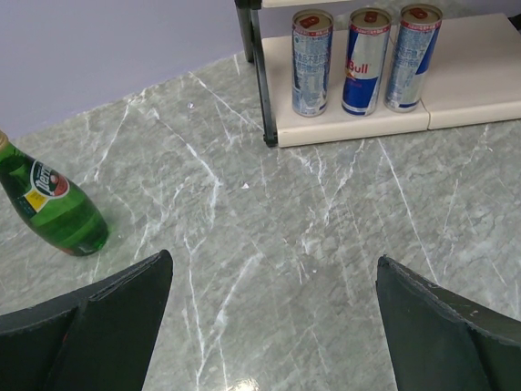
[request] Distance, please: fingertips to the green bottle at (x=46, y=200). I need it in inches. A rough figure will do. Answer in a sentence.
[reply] The green bottle at (x=46, y=200) lies roughly 13 in from the fingertips.
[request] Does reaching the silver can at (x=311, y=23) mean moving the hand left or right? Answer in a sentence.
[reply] Relative to the gripper, the silver can at (x=311, y=23) is on the right.
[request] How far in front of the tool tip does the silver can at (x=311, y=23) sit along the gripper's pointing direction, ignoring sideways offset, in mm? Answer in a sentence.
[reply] Along where the gripper points, the separation between its tips and the silver can at (x=311, y=23) is 388 mm.
